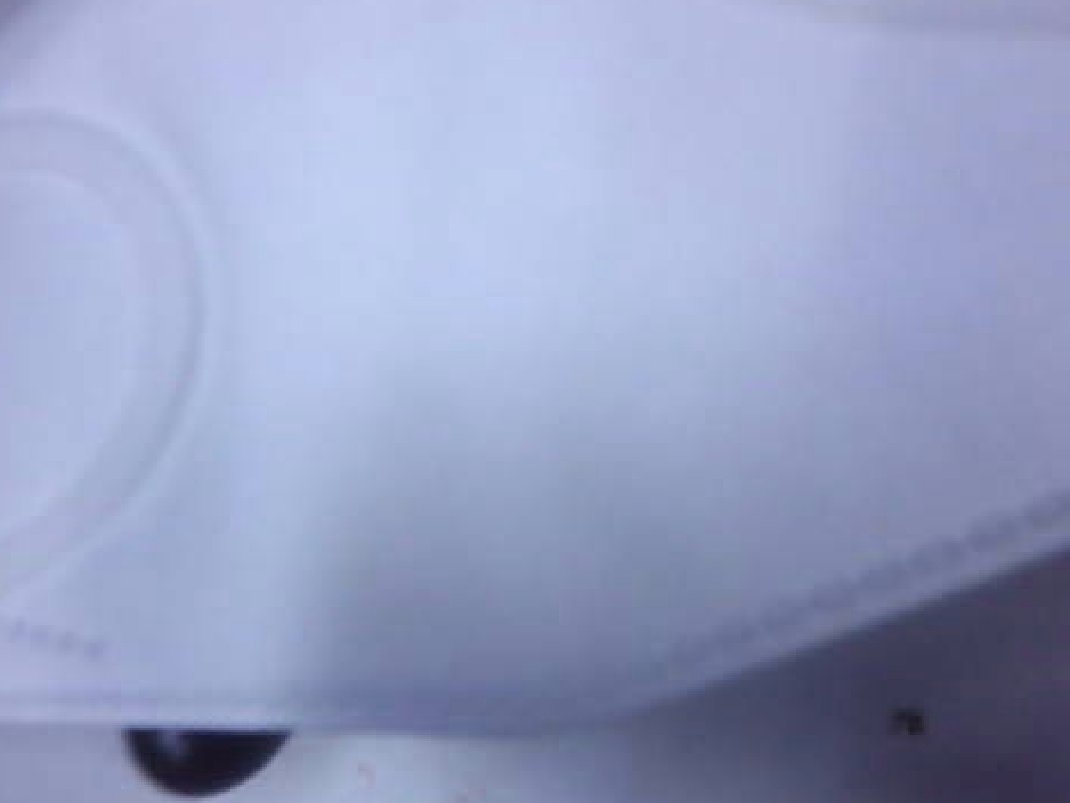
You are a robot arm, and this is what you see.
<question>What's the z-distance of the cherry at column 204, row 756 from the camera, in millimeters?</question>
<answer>110 millimeters</answer>
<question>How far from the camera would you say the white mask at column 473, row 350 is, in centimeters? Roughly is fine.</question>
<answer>12 centimeters</answer>
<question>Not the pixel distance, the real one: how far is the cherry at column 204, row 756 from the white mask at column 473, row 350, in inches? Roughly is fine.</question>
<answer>2 inches</answer>
